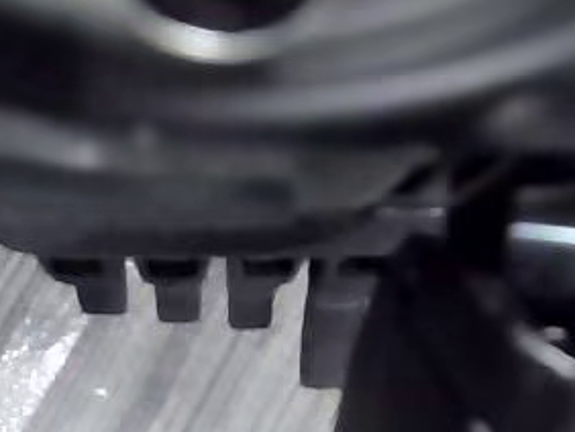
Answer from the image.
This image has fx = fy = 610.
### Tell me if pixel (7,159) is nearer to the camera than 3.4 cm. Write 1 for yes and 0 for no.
0

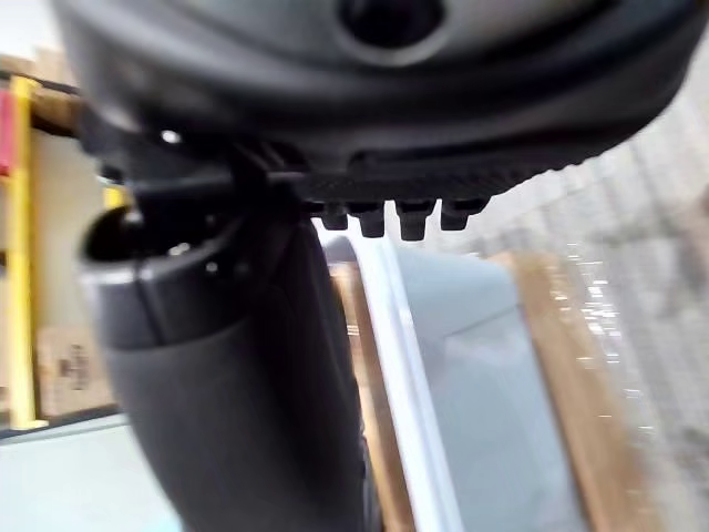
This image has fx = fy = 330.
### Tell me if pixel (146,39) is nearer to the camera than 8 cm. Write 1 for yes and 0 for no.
1

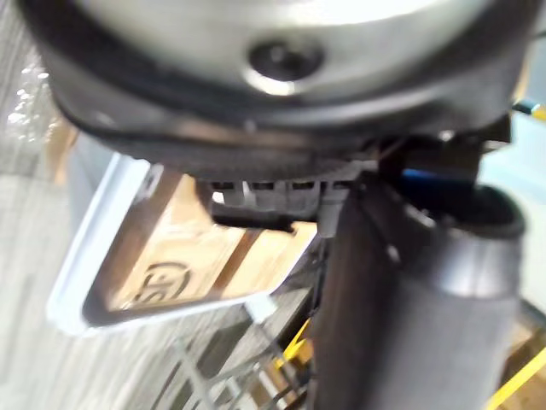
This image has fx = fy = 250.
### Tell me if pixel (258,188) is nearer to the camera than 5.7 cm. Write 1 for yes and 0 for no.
0

